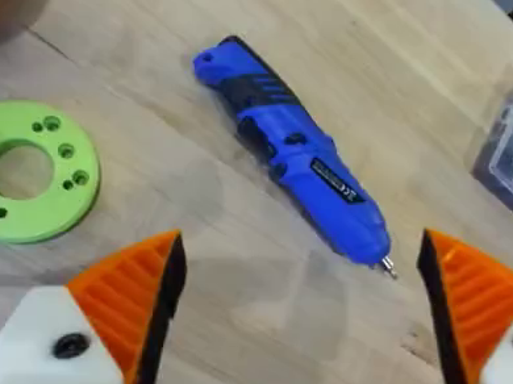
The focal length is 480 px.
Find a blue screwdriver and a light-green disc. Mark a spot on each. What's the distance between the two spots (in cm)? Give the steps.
Blue screwdriver: at (279, 130), depth ≈ 34.9 cm
Light-green disc: at (9, 124), depth ≈ 29.5 cm
Gap across the image ≈ 16.4 cm
Depth gap = 34.9 - 29.5 = 5.4 cm
Distance = √(gap across the image² + depth gap²) = √(16.4² + 5.4²) = 17.3 cm
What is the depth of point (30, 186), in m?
0.310
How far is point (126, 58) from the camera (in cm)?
34.8
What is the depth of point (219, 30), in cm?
37.9
